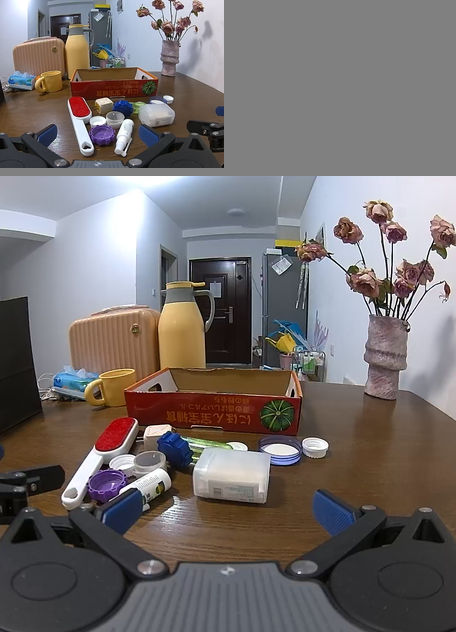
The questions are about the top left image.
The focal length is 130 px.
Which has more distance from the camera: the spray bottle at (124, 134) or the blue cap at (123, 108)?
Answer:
The blue cap
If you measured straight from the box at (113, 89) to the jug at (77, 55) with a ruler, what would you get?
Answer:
Roughly 33.2 centimeters
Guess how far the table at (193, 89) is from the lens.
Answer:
Roughly 54.3 centimeters
